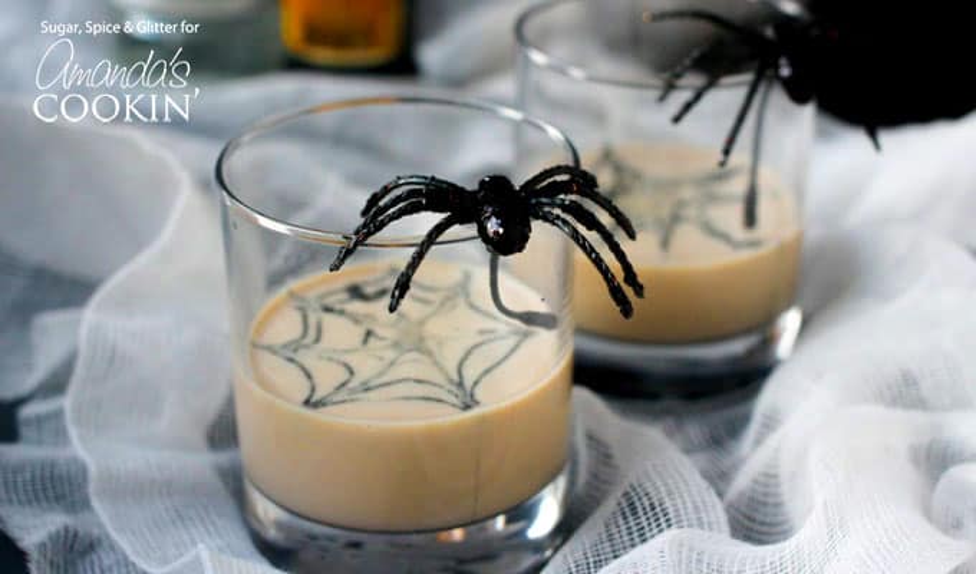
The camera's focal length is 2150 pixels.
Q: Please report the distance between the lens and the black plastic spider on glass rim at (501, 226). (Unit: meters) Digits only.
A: 0.469
